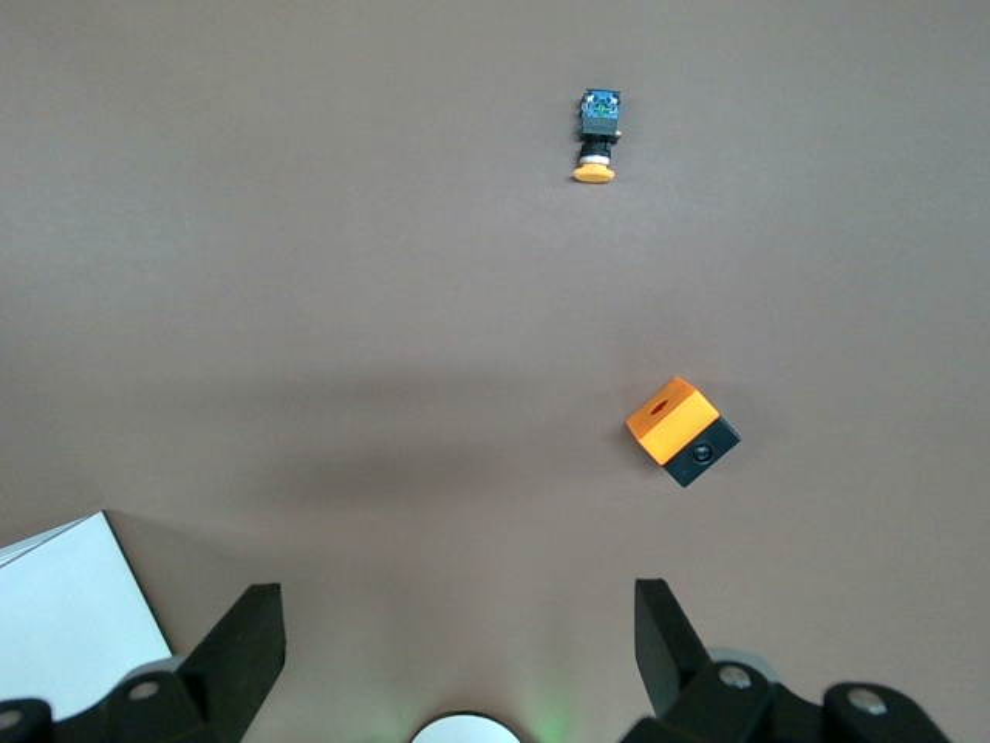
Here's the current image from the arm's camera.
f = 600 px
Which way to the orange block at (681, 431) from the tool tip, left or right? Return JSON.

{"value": "right"}

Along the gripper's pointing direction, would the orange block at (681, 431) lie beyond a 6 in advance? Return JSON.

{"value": true}

